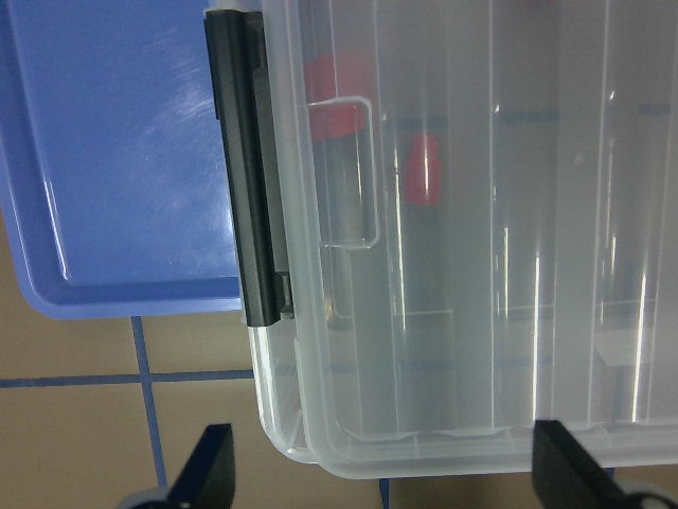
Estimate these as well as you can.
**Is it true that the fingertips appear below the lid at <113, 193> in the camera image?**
Yes

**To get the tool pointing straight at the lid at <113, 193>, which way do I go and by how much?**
Left 8.9 inches, then up 3.2 inches

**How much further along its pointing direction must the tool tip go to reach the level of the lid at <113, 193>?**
12.0 inches

